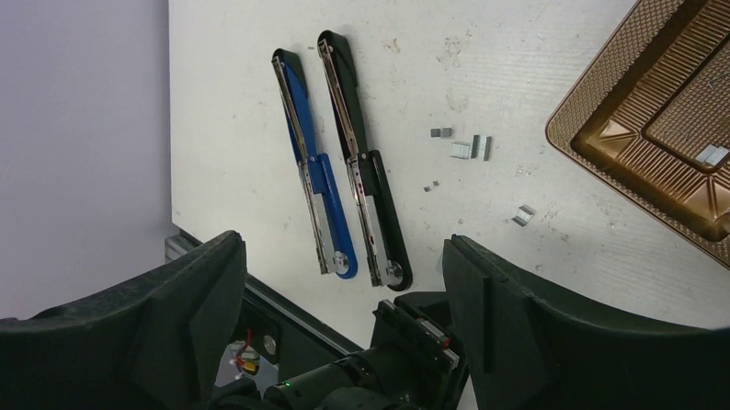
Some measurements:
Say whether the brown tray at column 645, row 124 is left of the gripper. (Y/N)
N.
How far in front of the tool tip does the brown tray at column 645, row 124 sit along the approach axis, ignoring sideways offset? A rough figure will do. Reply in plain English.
The brown tray at column 645, row 124 is 123 mm ahead.
